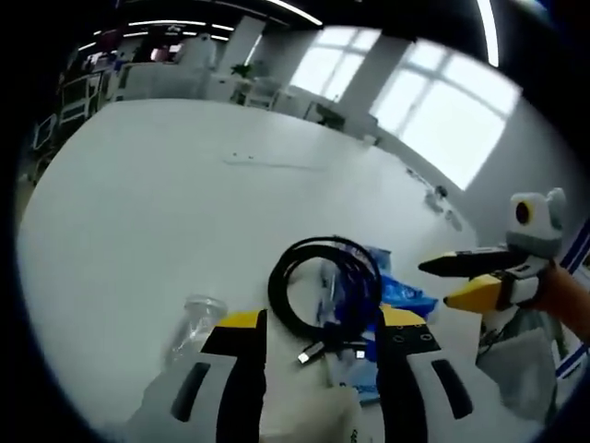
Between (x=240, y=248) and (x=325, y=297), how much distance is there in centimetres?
10.7

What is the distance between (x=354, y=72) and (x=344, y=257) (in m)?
3.508

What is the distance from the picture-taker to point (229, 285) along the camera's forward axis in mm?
168

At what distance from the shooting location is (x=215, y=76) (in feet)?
6.183

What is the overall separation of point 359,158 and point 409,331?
0.842 m

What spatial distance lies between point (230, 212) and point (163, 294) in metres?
0.139

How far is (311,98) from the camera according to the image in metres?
2.931

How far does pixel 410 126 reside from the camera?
2.095 m

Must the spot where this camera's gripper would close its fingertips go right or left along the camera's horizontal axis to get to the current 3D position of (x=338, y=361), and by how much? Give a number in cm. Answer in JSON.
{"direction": "right", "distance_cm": 2.5}

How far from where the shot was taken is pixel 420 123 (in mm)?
1987

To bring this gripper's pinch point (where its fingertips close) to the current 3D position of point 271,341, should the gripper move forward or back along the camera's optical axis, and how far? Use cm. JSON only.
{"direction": "forward", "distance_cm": 2.2}

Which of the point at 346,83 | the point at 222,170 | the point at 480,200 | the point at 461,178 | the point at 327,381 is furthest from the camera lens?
the point at 346,83

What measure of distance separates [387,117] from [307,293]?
111.58 inches

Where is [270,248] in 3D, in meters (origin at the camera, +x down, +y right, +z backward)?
(0.026, -0.051, -0.227)

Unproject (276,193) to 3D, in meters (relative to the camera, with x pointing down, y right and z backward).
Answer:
(-0.055, -0.063, -0.317)

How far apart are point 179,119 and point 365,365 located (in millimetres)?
654

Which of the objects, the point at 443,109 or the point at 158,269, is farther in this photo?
the point at 443,109

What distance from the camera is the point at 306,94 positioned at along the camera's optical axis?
9.792 feet

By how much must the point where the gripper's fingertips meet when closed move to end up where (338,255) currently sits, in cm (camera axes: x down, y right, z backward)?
(-2.2, 2.8, -7.2)

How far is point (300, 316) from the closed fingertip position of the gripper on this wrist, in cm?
6.6

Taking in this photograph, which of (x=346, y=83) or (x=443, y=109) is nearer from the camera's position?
(x=443, y=109)

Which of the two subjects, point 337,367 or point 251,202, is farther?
point 251,202

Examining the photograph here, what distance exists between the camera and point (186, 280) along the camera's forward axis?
149 millimetres

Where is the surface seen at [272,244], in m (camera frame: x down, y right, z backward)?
(0.021, -0.050, -0.233)

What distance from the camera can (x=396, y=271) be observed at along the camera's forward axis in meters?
0.305

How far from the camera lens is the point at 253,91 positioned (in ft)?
7.537

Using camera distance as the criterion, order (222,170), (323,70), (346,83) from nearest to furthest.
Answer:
(222,170) < (346,83) < (323,70)
